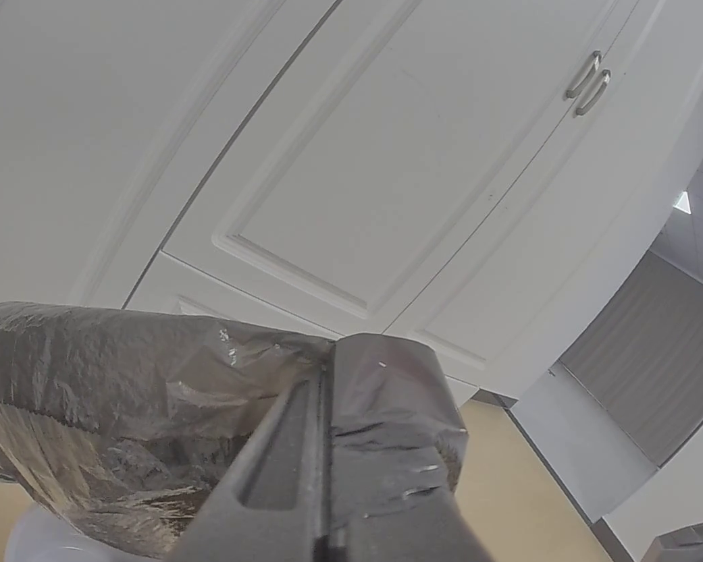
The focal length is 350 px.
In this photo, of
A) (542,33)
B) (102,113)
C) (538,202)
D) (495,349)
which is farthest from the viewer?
(495,349)

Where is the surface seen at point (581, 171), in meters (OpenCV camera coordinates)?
(0.439, -0.185, 0.575)

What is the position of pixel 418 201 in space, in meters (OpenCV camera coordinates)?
(0.098, -0.114, 0.498)

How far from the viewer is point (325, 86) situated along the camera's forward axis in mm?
363

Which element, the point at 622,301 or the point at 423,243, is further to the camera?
the point at 622,301

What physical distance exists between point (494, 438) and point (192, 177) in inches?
79.90

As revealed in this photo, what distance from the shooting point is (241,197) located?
1.364 ft

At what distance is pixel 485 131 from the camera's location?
0.463 metres

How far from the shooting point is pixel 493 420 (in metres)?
2.034

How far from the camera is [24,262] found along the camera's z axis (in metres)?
0.373

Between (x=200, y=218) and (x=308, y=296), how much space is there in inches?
7.98

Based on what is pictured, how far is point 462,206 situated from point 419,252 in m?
0.099

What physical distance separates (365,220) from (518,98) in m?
0.297

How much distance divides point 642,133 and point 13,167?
1.093 m

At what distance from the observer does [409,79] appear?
38.6cm

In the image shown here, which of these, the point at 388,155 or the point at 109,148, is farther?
the point at 388,155

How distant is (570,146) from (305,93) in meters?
0.478

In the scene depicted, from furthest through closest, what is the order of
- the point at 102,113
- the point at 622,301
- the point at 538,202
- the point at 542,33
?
1. the point at 622,301
2. the point at 538,202
3. the point at 542,33
4. the point at 102,113

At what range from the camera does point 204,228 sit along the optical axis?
0.425 meters

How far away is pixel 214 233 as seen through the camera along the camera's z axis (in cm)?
43.4

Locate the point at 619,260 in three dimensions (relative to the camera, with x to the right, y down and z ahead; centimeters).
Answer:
(159.1, -4.6, 181.7)

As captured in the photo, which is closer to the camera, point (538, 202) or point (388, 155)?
point (388, 155)

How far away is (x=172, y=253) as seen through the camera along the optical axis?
43.2 centimetres
